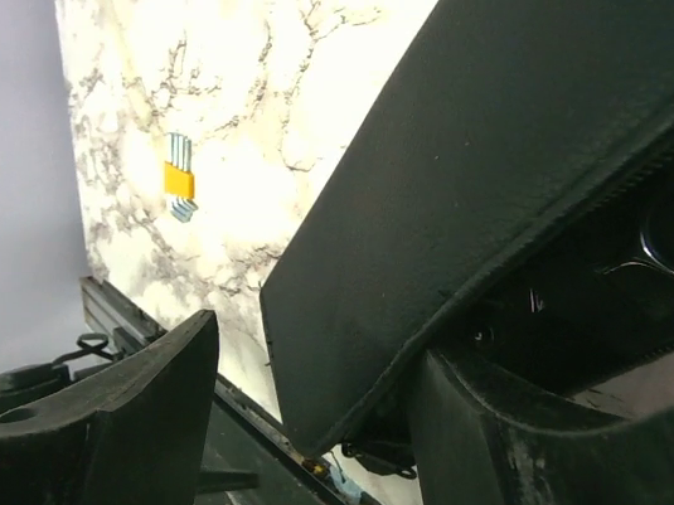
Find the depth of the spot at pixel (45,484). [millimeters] ~57 mm.
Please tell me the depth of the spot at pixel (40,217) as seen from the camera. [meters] ~0.666 m.
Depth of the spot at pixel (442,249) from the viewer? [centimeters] ~11.5 cm.
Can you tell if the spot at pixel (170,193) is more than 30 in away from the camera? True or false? False.
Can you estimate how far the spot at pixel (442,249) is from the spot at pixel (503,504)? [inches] ~2.5 in.
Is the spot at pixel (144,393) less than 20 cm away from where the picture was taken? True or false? True.
